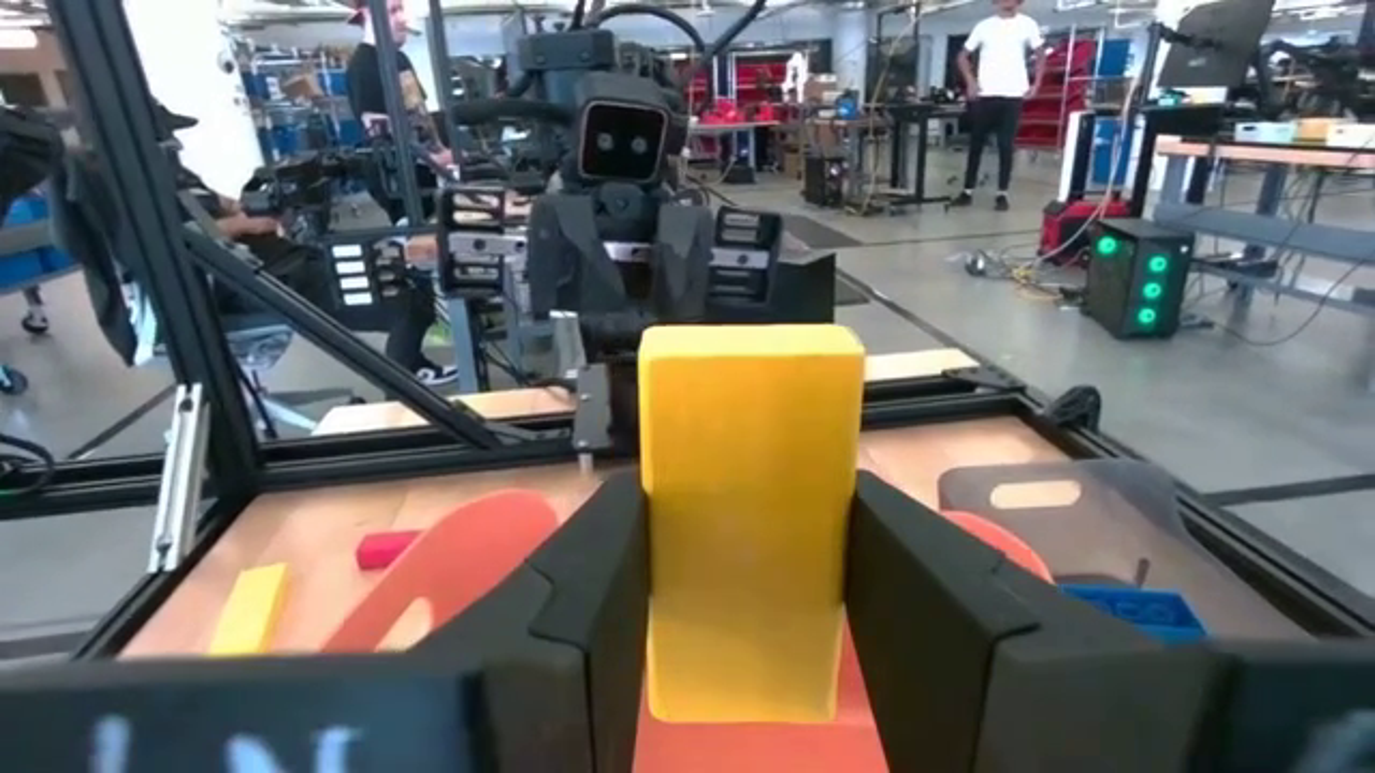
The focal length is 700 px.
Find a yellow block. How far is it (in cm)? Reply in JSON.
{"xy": [744, 505], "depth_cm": 9.6}
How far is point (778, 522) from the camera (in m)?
0.097
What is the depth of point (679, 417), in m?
0.094
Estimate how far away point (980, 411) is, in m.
0.662
